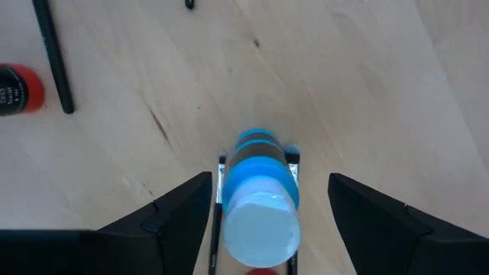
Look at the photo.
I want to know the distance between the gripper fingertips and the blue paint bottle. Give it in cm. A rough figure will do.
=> About 3 centimetres straight-line.
